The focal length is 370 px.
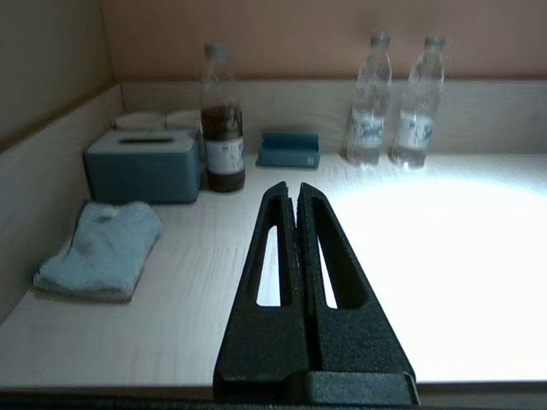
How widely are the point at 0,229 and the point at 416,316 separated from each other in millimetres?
431

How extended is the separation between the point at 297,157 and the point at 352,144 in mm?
112

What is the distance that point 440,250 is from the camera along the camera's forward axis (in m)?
0.486

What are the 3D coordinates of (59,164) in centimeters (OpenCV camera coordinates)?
(-27.7, -5.2, 46.9)

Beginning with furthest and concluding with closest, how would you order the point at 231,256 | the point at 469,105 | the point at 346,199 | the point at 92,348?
the point at 469,105 → the point at 346,199 → the point at 231,256 → the point at 92,348

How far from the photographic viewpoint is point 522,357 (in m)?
0.345

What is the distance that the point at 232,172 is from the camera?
0.593 meters

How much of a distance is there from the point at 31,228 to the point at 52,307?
95 millimetres

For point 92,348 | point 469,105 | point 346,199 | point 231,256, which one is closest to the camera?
point 92,348

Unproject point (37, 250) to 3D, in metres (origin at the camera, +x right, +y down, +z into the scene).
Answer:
(-0.277, 0.054, 0.423)

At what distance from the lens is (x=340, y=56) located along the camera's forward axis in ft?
2.287

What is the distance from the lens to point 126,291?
39.2 cm

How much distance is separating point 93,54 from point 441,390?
660 mm

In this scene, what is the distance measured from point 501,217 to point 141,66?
0.657 m

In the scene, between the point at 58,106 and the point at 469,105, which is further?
the point at 469,105

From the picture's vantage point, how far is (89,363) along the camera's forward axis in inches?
12.70

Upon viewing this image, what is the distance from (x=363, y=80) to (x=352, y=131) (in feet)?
0.307

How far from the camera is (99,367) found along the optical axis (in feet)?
1.052

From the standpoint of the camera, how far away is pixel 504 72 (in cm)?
73.0

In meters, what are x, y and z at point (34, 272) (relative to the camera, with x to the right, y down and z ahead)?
(-0.276, 0.078, 0.415)

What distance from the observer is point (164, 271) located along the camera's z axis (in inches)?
17.15

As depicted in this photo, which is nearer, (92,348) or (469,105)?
(92,348)

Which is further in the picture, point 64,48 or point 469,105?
point 469,105
